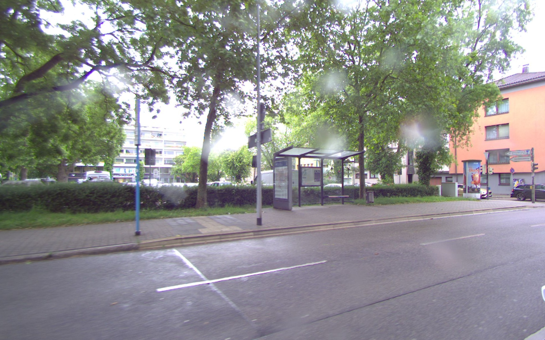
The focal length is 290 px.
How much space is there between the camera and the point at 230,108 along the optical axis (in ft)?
61.1

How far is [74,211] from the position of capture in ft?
35.0

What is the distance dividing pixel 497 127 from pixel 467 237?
34144 mm

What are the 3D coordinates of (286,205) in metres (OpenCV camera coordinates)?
(0.62, 1.56, 13.03)

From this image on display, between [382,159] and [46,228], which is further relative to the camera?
[382,159]

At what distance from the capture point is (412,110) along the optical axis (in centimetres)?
1767

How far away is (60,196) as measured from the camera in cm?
1121

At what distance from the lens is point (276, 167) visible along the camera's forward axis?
13.8m

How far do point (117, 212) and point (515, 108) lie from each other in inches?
1564

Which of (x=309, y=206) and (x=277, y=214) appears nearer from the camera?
(x=277, y=214)

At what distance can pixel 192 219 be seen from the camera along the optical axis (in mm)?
9594

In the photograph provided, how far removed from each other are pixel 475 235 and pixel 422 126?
16565 millimetres

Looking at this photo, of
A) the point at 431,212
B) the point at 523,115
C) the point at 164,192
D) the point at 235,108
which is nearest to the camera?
the point at 431,212

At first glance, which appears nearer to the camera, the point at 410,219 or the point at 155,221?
the point at 155,221

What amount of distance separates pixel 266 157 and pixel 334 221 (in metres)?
39.9

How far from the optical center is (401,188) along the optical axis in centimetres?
2180

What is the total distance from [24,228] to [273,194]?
9.08m

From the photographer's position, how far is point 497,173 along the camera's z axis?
33444mm

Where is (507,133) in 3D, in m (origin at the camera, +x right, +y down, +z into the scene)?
(26.62, -4.00, 32.16)

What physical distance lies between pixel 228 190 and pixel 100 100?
648 inches

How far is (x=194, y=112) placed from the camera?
11666mm

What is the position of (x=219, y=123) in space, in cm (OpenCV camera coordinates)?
(-326, -274, 1760)

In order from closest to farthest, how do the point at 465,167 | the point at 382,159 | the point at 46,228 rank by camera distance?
the point at 46,228 < the point at 465,167 < the point at 382,159
